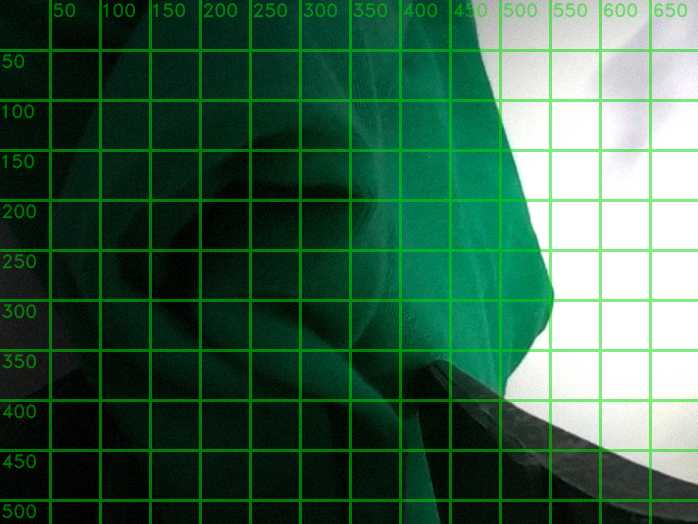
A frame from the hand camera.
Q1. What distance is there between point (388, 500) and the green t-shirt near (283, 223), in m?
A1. I get 0.063 metres.

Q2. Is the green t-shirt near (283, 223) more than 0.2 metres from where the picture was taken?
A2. no

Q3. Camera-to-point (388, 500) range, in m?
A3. That's 0.127 metres.

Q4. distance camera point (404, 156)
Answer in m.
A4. Maybe 0.161 metres.

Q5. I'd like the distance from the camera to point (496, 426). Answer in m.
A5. It's about 0.101 metres away.

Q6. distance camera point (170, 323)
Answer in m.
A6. Around 0.095 metres.

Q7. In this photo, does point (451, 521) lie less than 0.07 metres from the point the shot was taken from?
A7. no

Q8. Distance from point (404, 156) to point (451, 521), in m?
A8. About 0.084 metres apart.

